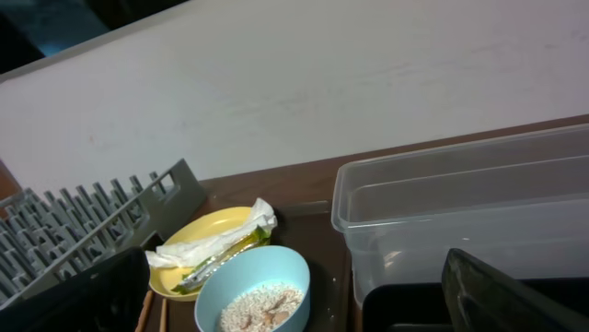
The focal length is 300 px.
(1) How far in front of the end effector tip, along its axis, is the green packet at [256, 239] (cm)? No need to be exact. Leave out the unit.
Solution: 24
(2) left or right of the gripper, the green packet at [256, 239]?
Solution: left
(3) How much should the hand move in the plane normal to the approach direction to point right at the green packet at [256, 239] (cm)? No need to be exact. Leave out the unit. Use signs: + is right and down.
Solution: -5, 18
